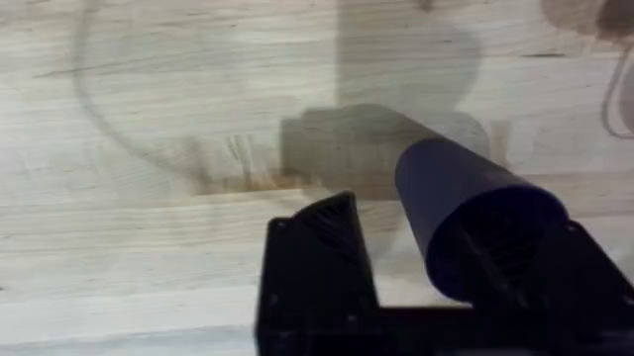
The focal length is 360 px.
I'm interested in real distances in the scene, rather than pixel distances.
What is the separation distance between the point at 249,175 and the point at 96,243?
0.136m

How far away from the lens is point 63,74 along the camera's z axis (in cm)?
23.3

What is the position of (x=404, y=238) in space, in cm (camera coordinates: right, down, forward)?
(7.6, 4.8, 30.3)

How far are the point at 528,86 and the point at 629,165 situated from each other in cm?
11.7

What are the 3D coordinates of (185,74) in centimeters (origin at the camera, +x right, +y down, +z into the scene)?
(-8.5, -7.1, 23.8)

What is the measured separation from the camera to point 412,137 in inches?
10.47

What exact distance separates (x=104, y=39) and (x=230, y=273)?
0.641ft

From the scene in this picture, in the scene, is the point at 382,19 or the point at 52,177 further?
the point at 52,177

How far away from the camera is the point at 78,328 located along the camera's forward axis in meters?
0.320

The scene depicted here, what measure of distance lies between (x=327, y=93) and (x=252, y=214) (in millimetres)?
110

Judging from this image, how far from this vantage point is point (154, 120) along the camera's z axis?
249mm

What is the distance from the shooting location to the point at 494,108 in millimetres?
260

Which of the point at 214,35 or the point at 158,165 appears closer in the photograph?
the point at 214,35

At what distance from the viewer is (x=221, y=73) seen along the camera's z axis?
23.9 cm

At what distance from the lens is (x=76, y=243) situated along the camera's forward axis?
285 mm

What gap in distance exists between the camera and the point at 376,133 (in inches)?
10.34
